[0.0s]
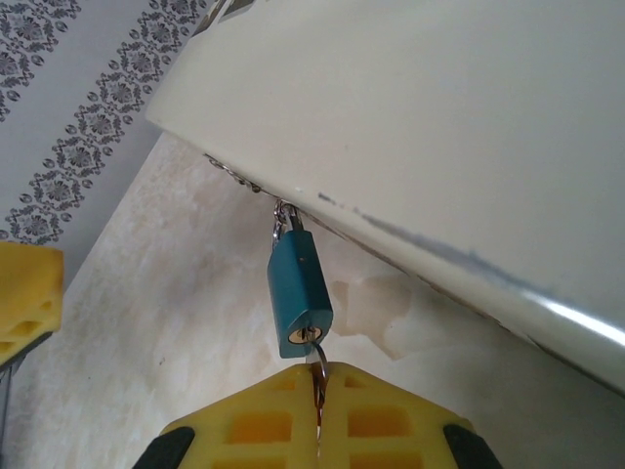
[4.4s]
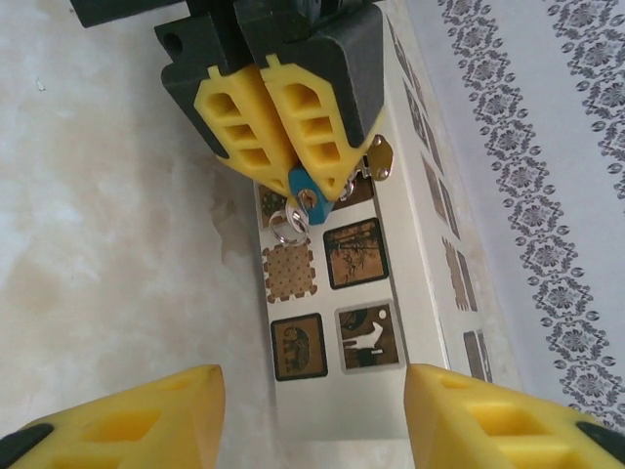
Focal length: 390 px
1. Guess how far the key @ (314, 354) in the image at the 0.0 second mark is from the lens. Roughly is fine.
9 centimetres, roughly.
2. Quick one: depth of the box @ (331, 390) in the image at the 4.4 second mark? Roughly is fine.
It's roughly 17 centimetres from the lens.
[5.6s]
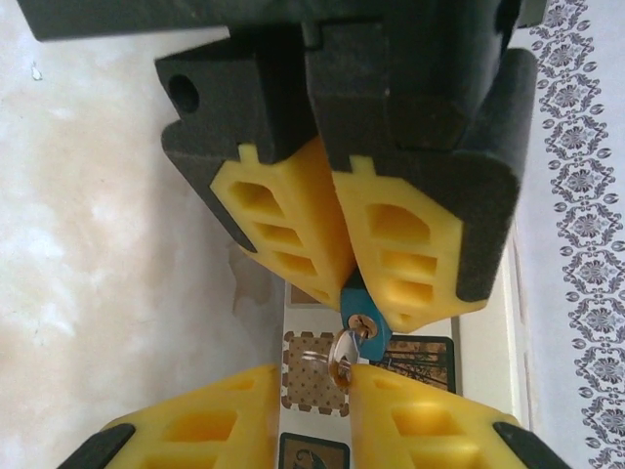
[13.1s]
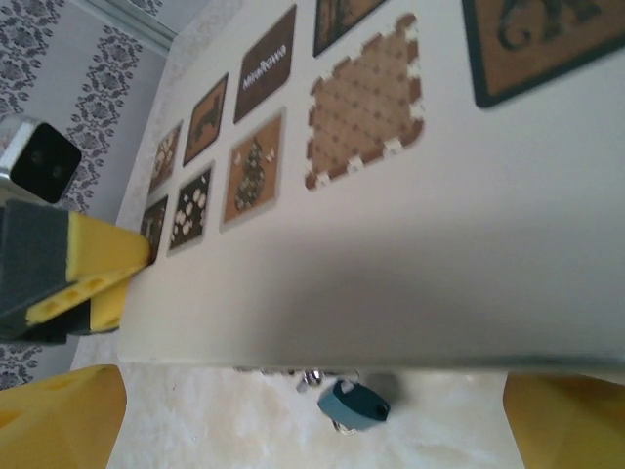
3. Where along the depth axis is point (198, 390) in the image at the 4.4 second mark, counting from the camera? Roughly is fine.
8 centimetres.
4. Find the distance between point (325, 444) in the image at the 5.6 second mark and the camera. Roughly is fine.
Around 13 centimetres.
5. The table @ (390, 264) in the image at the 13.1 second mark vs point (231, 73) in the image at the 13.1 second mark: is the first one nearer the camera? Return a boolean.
true
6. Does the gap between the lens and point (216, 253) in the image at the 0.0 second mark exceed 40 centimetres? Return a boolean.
false
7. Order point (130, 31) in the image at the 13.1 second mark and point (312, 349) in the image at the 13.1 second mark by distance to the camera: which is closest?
The closer one is point (312, 349) in the image at the 13.1 second mark.
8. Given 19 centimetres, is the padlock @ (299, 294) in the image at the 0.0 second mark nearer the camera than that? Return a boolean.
true
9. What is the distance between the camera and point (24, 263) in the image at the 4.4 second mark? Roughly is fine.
17 centimetres, roughly.
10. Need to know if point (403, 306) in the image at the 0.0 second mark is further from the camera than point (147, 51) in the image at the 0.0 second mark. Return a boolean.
false
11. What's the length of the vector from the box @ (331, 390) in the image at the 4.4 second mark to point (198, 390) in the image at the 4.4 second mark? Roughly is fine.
Around 11 centimetres, point to point.
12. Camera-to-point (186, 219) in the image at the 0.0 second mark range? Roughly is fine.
Somewhere near 33 centimetres.
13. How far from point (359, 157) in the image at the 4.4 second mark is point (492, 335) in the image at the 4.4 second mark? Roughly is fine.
They're about 46 centimetres apart.
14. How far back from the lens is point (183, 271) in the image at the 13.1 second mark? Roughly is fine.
Roughly 16 centimetres from the viewpoint.
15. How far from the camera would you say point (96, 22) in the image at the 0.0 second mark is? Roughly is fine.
It's roughly 57 centimetres from the lens.
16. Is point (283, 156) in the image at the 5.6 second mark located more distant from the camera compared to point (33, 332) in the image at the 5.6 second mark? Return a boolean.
false
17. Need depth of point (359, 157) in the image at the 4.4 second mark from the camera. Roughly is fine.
I'd estimate 13 centimetres.
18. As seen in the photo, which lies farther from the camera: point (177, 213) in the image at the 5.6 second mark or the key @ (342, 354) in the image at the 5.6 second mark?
Farther: point (177, 213) in the image at the 5.6 second mark
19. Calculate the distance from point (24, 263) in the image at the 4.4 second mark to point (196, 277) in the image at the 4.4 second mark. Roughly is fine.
I get 8 centimetres.
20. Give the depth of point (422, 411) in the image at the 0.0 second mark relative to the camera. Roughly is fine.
Close to 7 centimetres.
